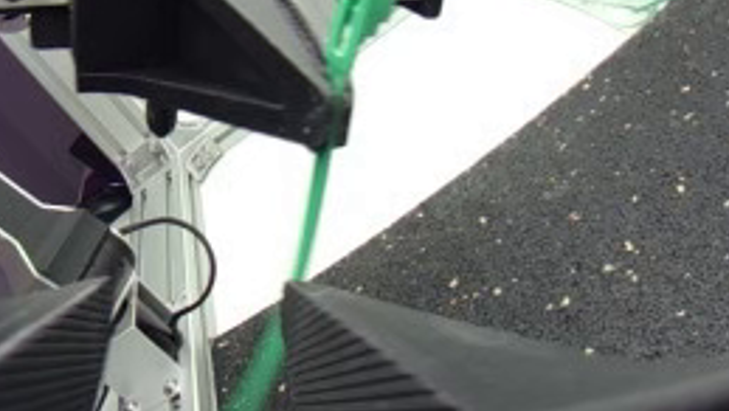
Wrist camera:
Farther one, the spot at (654, 54) or the spot at (254, 206)?
A: the spot at (654, 54)
B: the spot at (254, 206)
Answer: B: the spot at (254, 206)
Estimate the distance from the camera to the spot at (206, 85).
A: 13.0 cm
B: 27.1 cm
Answer: A: 13.0 cm
In this photo, does the spot at (102, 142) lie less than 50 cm from the point the shot was taken from?
A: No
B: Yes
Answer: A: No
